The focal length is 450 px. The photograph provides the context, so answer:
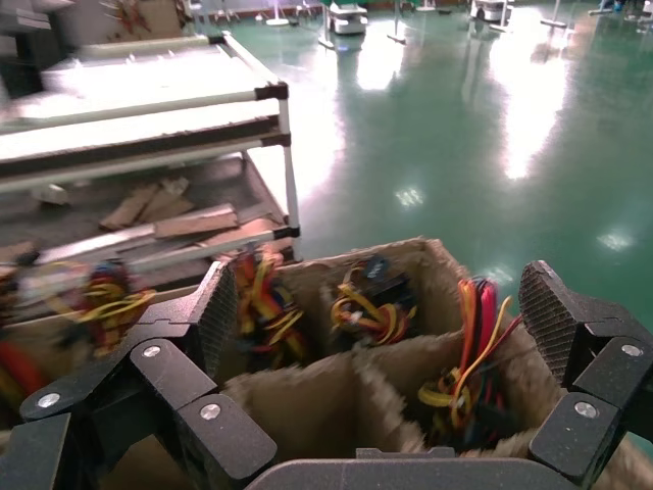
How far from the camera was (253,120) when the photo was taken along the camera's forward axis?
1.035 metres

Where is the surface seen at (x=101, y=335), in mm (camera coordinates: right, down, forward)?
(-150, 61, 303)

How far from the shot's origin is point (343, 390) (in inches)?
12.96

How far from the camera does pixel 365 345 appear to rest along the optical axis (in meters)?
0.327

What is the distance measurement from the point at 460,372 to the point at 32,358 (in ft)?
1.011

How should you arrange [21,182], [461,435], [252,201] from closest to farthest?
[461,435], [21,182], [252,201]

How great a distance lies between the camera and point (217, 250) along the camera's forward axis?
1225 millimetres

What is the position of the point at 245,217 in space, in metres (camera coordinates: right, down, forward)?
(-0.251, -0.084, 1.405)

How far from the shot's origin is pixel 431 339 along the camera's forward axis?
329 mm

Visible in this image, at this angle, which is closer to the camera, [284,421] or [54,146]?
[284,421]

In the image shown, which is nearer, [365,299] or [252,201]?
[365,299]

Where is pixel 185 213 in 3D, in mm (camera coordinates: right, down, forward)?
(-446, -98, 1433)

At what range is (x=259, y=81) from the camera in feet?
3.533

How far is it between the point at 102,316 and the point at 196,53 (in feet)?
4.160

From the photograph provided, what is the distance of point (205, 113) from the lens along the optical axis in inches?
41.35

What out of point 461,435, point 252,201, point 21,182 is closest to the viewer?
point 461,435

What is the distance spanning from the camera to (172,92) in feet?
3.311

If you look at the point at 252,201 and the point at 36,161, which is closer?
the point at 36,161

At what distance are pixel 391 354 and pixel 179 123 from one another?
86.9 centimetres

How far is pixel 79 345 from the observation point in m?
0.316

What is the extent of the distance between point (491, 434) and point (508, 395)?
0.095 ft

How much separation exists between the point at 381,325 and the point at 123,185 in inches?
59.18
